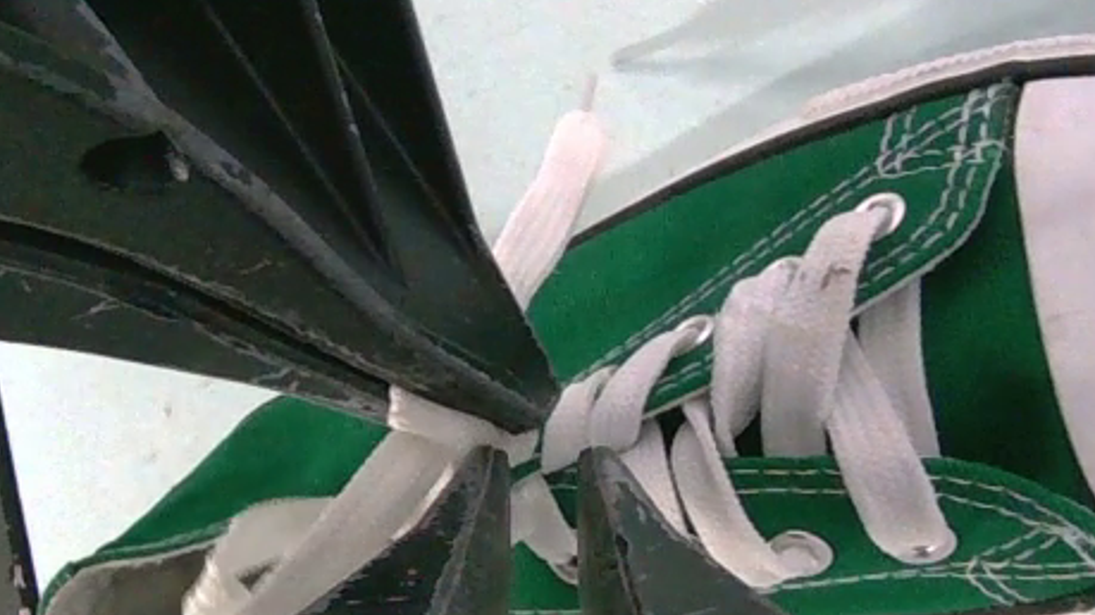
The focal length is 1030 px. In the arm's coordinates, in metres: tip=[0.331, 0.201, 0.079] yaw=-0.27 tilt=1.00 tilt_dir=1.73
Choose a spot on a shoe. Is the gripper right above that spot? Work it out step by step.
Shoe: pixel (1058, 346)
Going straight down, the gripper lands at: (740, 429)
Gap right in the image ~ 0.065 m
Gap up in the image ~ 0.018 m
Image right, in the arm's axes = (cos(yaw), sin(yaw)) = (cos(-0.27), sin(-0.27)) = (0.964, -0.267)
Image up, in the arm's axes = (-sin(yaw), cos(yaw)) = (0.267, 0.964)
Move = gap right * image right + gap up * image up = 0.065 * (0.964, -0.267) + 0.018 * (0.267, 0.964) = (0.067, 0.000) m
New position = tip + move = (0.331, 0.201) + (0.067, 0.000) = (0.398, 0.201) m
Distance to move = sqrt(0.067**2 + 0.000**2) = 0.067 m
Lined up (within 0.02 m)? 0.067 >= 0.02, so no
